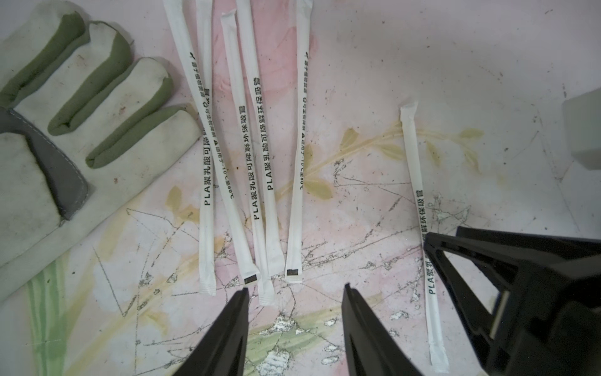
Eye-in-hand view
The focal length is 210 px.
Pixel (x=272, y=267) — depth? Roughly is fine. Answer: ~0.18 m
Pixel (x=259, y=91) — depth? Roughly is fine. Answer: ~0.19 m
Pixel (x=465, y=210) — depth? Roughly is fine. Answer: ~0.21 m
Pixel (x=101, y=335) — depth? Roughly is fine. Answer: ~0.16 m
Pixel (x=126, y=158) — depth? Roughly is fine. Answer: ~0.16 m
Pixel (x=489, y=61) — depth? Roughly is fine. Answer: ~0.22 m
